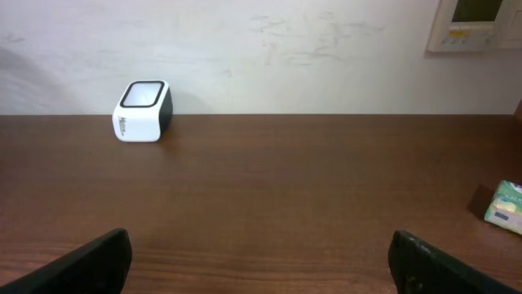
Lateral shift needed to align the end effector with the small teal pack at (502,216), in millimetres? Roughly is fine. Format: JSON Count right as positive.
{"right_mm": 288}

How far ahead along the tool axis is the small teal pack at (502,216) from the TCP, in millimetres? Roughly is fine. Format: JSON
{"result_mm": 179}

